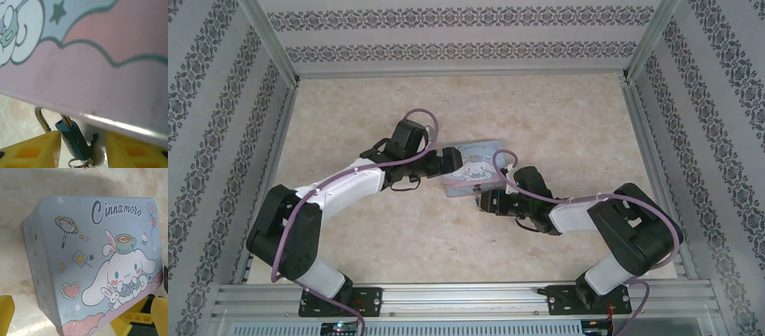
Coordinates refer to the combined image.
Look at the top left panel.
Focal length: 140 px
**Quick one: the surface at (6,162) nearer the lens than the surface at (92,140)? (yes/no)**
Yes.

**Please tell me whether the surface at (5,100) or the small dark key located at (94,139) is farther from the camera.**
The surface at (5,100).

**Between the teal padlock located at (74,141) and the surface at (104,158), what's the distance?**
3.0 cm.

